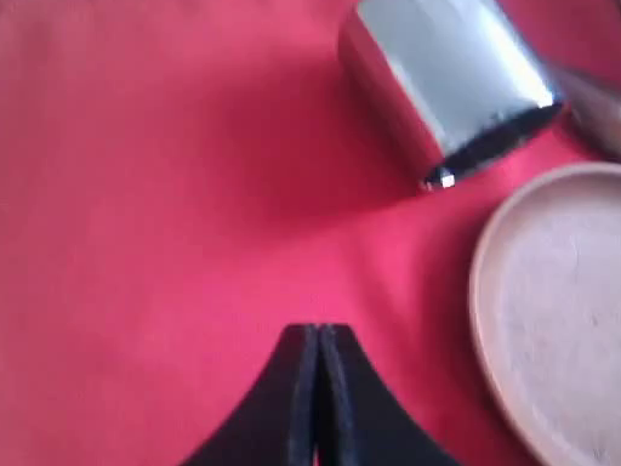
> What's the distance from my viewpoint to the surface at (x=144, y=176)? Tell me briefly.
23.0 centimetres from the camera.
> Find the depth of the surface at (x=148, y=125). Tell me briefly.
I'd estimate 23.9 centimetres.
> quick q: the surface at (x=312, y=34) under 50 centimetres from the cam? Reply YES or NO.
YES
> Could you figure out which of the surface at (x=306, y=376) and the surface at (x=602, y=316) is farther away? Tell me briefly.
It would be the surface at (x=602, y=316).
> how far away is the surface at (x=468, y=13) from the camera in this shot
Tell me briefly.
About 22.2 centimetres.
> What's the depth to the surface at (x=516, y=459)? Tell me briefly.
21.6 centimetres.
